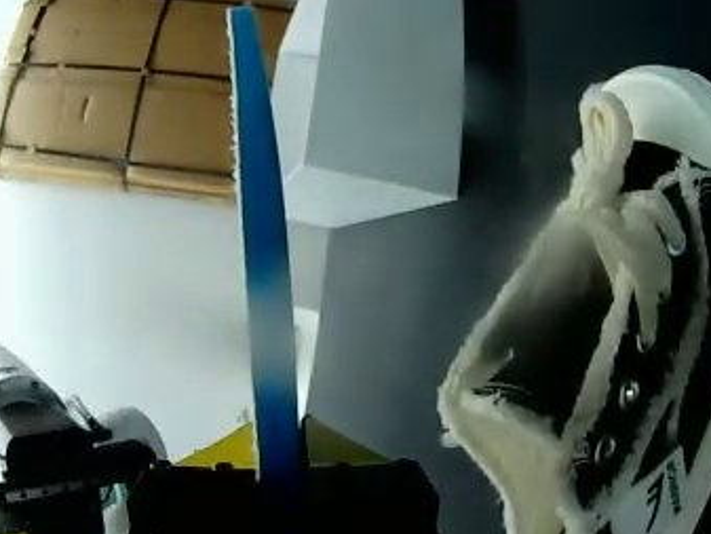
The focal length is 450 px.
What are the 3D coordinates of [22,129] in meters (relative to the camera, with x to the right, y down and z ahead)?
(-1.151, -0.491, 1.186)

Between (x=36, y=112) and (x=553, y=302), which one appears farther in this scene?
(x=36, y=112)

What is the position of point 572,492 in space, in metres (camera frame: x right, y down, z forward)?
(0.066, 0.065, 0.107)

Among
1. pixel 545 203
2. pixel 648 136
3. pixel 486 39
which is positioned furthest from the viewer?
pixel 486 39

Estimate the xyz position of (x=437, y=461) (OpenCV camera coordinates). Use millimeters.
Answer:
(73, 160, 344)

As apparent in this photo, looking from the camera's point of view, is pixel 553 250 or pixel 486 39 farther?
pixel 486 39

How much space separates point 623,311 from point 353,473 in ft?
0.306

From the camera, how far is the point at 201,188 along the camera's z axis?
1375 millimetres

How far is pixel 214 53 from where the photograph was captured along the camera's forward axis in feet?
4.532

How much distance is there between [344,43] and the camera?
1.135 ft

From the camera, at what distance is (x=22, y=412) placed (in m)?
0.246

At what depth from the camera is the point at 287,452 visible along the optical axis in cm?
8.2

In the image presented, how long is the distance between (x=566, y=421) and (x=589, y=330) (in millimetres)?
35

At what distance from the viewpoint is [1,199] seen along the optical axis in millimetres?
1244

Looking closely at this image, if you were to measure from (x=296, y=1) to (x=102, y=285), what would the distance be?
1.307 m

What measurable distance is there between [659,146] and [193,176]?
1409mm

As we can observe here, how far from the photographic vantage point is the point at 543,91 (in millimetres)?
282

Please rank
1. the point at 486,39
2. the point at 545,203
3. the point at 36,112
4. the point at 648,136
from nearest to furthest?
the point at 648,136 < the point at 545,203 < the point at 486,39 < the point at 36,112

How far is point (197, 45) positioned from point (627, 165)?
5.160 ft

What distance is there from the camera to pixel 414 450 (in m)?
0.382

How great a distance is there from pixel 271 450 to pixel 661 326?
0.122 metres

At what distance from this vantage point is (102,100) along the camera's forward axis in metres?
1.274
